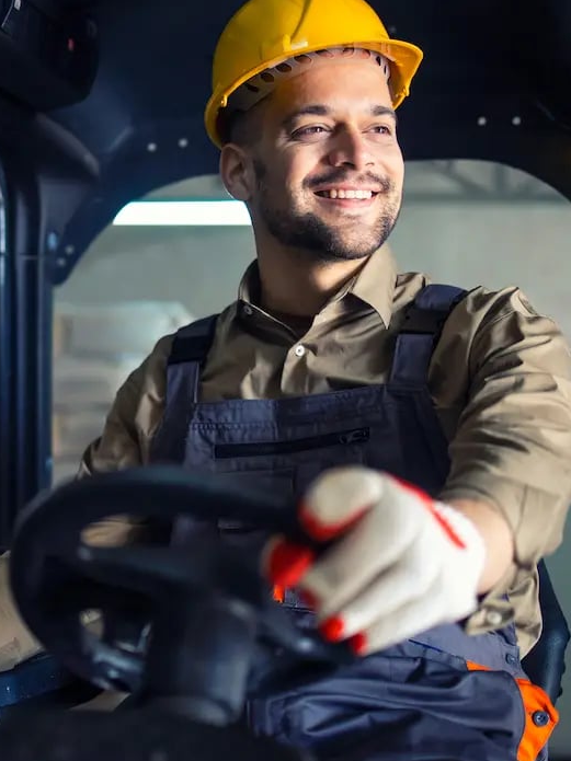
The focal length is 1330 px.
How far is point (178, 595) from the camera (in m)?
1.21
